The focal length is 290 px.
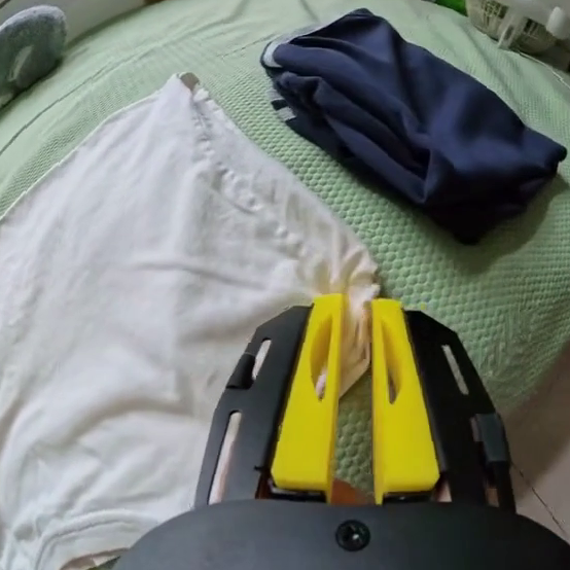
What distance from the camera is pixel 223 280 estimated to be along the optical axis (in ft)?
0.56

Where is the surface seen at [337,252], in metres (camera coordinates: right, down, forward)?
(0.030, -0.019, 0.166)

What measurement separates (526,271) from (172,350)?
0.801 feet

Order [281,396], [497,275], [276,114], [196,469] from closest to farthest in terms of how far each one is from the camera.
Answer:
[281,396] → [196,469] → [497,275] → [276,114]

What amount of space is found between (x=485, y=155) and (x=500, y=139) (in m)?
0.06

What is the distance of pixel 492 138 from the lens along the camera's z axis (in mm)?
177

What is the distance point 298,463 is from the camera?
6.2 cm

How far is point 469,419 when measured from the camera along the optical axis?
6.1 centimetres

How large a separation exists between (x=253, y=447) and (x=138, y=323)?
0.437ft

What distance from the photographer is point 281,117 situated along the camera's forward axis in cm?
22.5

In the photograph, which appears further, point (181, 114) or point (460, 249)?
point (181, 114)

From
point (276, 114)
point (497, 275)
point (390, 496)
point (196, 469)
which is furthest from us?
point (276, 114)

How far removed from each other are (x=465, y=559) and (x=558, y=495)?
36.12 inches

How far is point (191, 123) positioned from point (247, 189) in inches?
4.29

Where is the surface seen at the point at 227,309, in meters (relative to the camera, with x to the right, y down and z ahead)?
(-0.033, 0.013, 0.165)

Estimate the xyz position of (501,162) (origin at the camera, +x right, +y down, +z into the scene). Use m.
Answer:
(0.143, -0.091, 0.152)

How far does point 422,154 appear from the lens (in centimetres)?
14.2

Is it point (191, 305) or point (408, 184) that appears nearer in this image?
point (408, 184)

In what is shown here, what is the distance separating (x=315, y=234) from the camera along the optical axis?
170 millimetres

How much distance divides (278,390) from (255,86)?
0.28m

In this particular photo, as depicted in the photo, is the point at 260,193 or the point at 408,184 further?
the point at 260,193

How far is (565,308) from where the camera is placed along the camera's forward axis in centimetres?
16.3

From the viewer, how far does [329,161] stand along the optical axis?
198 mm
